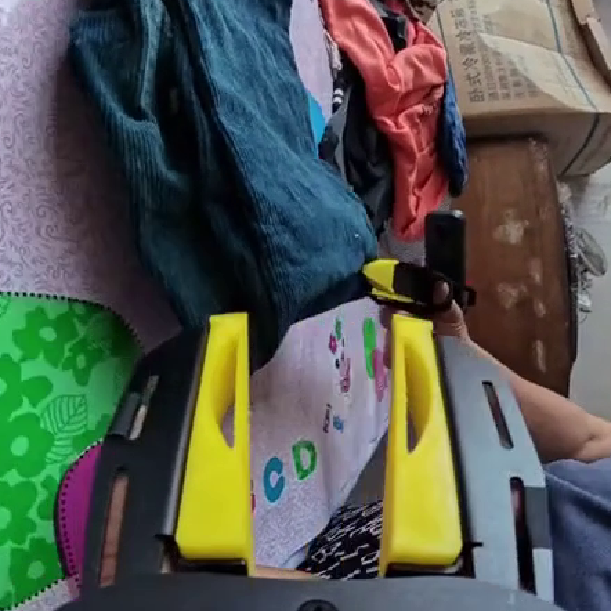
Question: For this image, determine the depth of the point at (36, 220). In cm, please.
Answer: 17.9 centimetres

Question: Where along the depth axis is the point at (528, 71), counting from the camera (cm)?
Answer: 146.8 centimetres

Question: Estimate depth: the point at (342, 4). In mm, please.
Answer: 756 millimetres

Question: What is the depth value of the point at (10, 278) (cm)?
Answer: 16.4 centimetres

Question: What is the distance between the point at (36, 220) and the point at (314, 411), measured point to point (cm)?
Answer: 48.1 centimetres

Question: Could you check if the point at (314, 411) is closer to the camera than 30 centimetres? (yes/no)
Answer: no

